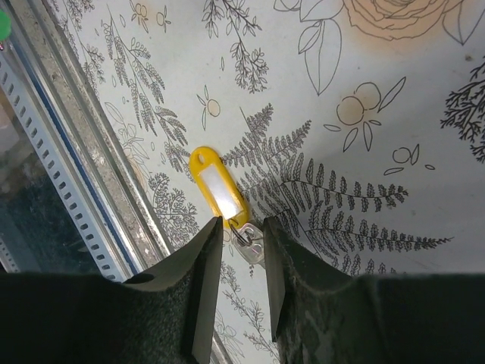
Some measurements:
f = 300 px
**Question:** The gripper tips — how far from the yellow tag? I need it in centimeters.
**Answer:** Around 3.2 cm

